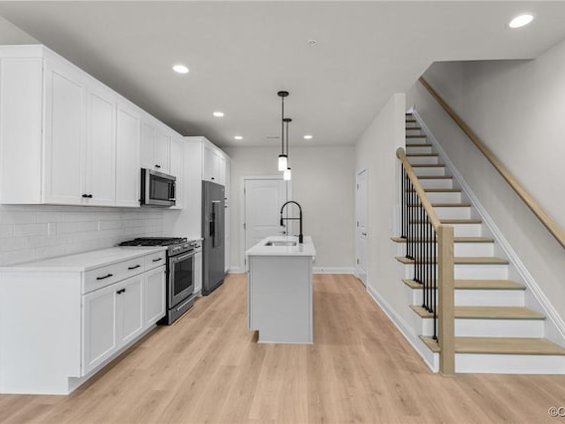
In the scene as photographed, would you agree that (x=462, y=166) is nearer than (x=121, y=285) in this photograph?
No

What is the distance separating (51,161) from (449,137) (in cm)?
456

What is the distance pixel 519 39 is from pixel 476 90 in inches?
49.2

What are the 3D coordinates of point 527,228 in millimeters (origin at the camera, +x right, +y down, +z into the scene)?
(2305, 154, 2817)

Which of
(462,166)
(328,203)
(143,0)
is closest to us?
(143,0)

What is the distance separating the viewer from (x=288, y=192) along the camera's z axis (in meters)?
6.46

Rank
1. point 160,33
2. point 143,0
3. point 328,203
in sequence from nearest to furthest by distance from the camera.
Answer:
point 143,0, point 160,33, point 328,203

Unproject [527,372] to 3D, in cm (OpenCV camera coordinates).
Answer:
(194, 127, 237)

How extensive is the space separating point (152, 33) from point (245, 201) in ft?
14.0

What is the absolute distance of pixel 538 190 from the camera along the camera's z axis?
8.89 ft

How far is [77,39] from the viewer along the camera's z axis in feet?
8.24

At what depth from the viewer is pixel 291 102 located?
3857mm

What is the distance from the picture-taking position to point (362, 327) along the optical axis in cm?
341

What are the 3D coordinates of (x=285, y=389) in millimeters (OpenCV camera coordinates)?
(28, 1286, 2231)

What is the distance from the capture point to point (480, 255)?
3.28 m

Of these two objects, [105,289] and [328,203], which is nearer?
[105,289]

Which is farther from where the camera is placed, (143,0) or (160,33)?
(160,33)

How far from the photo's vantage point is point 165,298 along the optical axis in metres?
3.53

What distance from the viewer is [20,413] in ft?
6.61

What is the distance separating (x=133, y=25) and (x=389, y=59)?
2112 millimetres

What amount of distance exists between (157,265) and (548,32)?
4.06m

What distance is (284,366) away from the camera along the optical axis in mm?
2577

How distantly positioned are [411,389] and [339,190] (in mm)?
4548
